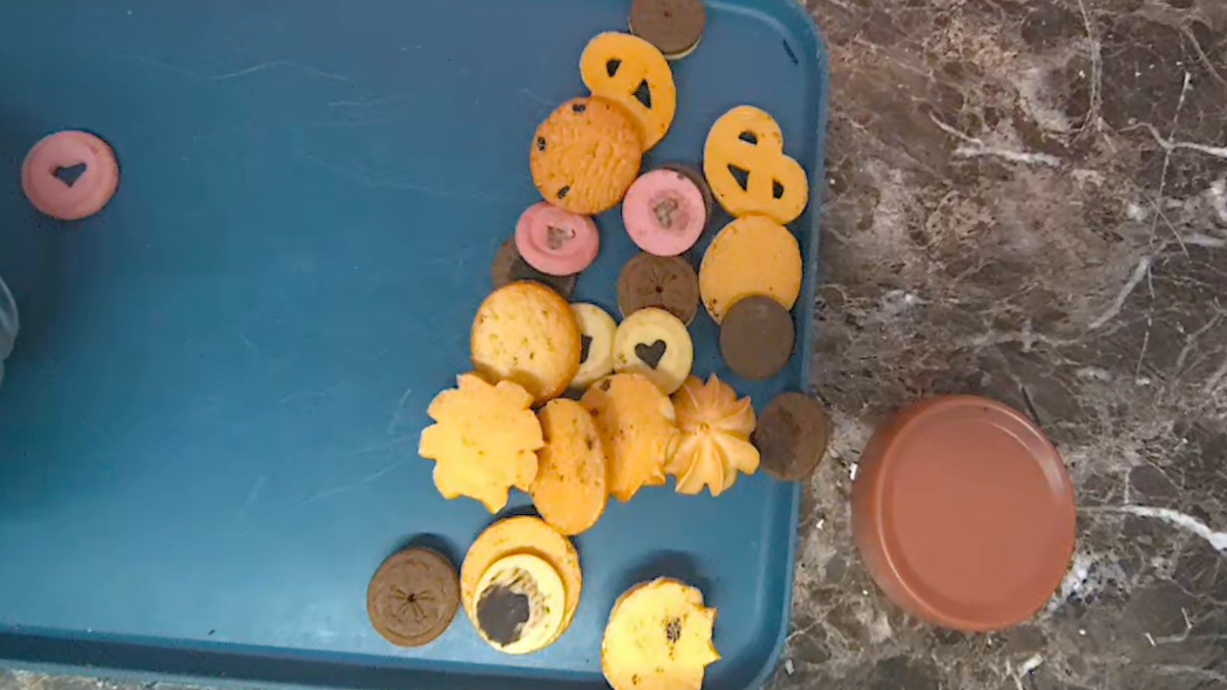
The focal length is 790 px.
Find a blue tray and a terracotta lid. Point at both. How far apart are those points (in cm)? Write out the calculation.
Blue tray: pixel (313, 60), depth ≈ 30.7 cm
Terracotta lid: pixel (963, 500), depth ≈ 29.6 cm
Difference in the image plane ≈ 29.5 cm
Depth difference = 30.7 - 29.6 = 1.1 cm
Straight-line distance = √(difference in the image plane² + depth difference²) = √(29.5² + 1.1²) = 29.5 cm
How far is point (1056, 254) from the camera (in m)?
0.341
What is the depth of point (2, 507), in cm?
26.5
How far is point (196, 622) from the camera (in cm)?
26.7
